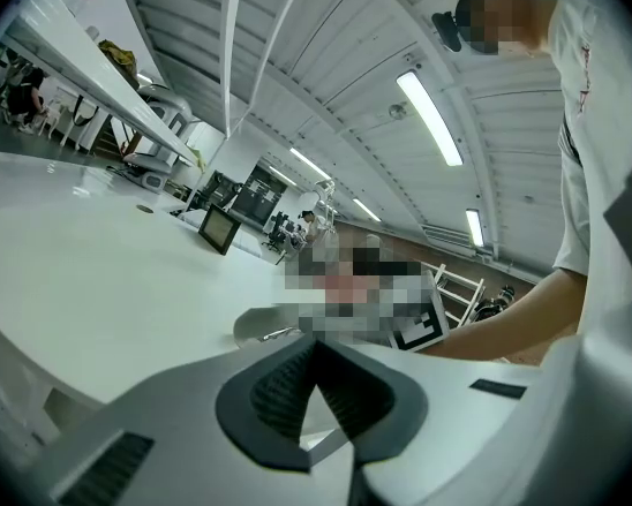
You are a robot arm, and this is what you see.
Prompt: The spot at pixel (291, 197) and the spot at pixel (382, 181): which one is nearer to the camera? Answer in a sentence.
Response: The spot at pixel (382, 181) is closer to the camera.

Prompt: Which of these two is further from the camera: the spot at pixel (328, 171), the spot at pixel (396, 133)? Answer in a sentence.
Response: It would be the spot at pixel (328, 171).

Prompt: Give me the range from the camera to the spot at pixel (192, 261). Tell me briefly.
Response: 0.34 m, roughly.

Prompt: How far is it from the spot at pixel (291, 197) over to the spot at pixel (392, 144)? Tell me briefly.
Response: Close to 2.84 m.

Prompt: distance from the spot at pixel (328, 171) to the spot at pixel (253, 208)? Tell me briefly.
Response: Roughly 2.30 m.

